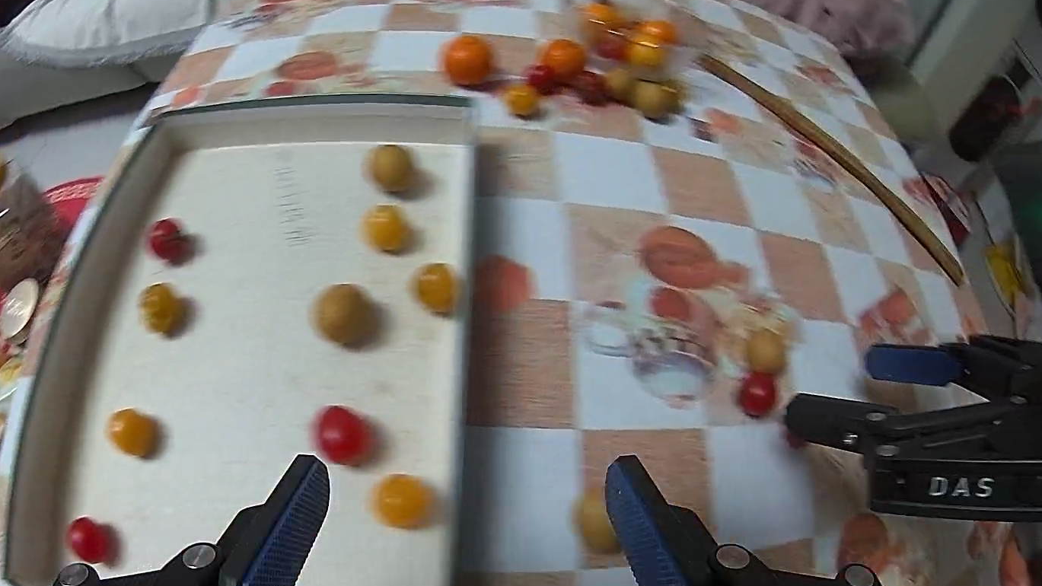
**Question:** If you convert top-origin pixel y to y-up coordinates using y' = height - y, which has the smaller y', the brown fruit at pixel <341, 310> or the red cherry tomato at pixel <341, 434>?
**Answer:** the red cherry tomato

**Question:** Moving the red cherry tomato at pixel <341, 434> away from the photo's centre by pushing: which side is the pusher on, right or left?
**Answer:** right

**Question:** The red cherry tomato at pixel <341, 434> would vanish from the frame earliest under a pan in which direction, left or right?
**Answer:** right

